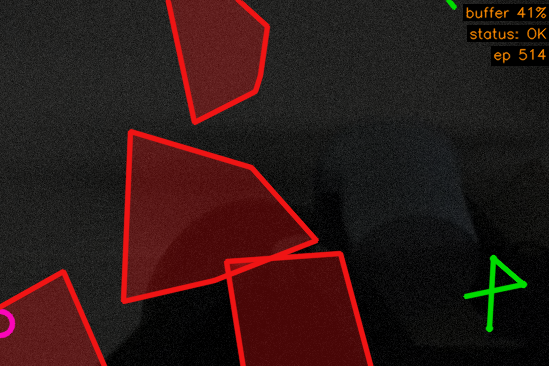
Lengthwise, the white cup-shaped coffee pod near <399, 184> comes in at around 2.6 inches.
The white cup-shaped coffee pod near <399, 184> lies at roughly 5.8 inches from the camera.
